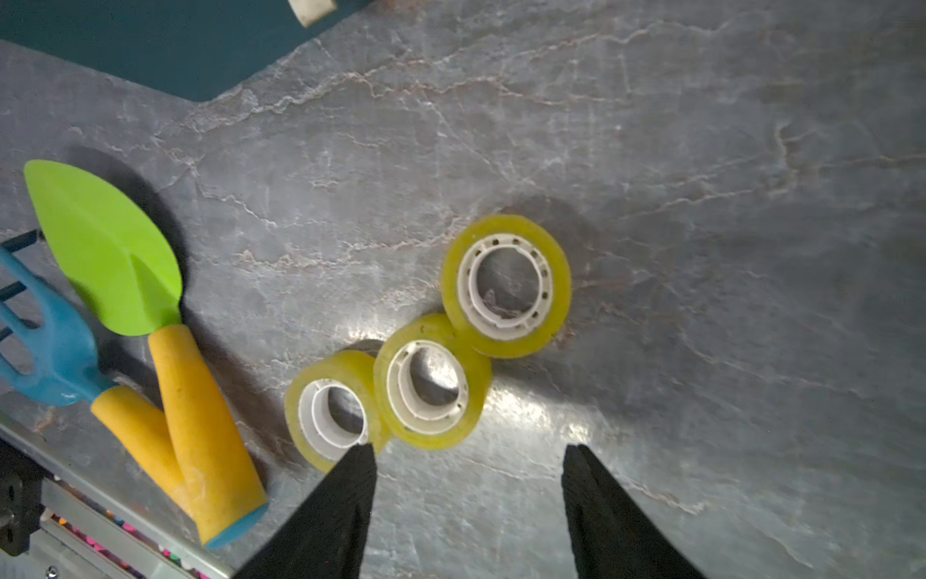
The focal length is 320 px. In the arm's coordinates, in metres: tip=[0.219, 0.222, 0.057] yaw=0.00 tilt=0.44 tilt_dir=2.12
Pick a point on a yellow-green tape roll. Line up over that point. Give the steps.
Yellow-green tape roll: at (432, 427)
Where the gripper would land: (487, 409)
Offset right in the picture ≈ -0.022 m
Offset up in the picture ≈ -0.008 m
Picture right, in the arm's axes = (cos(yaw), sin(yaw)) = (cos(0.00), sin(0.00)) = (1.000, 0.000)
Picture up, in the arm's axes = (-sin(yaw), cos(yaw)) = (0.000, 1.000)
Move = offset right × picture right + offset up × picture up = -0.022 × (1.000, 0.000) + (-0.008) × (0.000, 1.000) = (-0.022, -0.008) m
New position = tip + move = (0.219, 0.222) + (-0.022, -0.008) = (0.197, 0.214) m
Distance to move = √((-0.022)² + (-0.008)²) = 0.023 m
Lined up before the move (within 0.02 m)? 0.023 ≥ 0.02, so no
